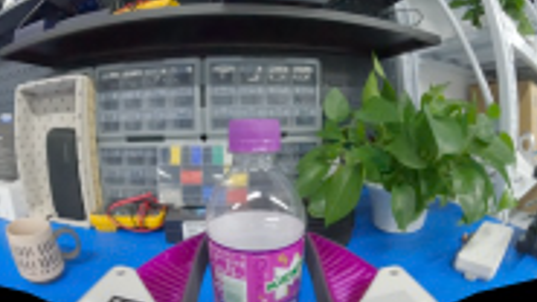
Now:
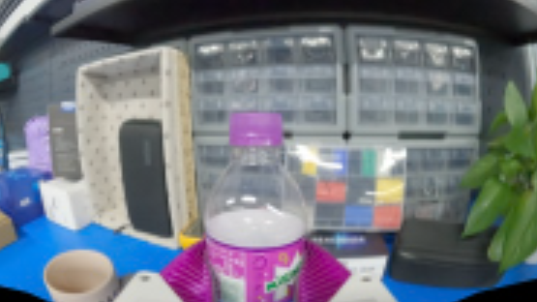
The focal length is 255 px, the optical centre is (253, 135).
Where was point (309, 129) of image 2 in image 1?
[176, 133]
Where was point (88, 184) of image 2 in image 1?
[23, 182]
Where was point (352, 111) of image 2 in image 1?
[206, 119]
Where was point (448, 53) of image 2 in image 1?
[289, 72]
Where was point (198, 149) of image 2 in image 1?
[101, 151]
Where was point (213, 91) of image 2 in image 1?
[110, 107]
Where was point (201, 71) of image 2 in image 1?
[103, 92]
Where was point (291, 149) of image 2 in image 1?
[162, 148]
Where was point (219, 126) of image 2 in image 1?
[115, 133]
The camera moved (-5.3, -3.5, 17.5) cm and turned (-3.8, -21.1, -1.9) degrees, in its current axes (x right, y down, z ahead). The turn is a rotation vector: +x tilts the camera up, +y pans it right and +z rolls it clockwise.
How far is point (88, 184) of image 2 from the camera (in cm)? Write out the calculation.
Match in image 1: (23, 182)
Lens distortion: too large to triangulate
Depth ≈ 45.7 cm
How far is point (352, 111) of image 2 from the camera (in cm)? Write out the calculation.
Match in image 1: (206, 119)
Lens distortion: too large to triangulate
Depth ≈ 38.8 cm
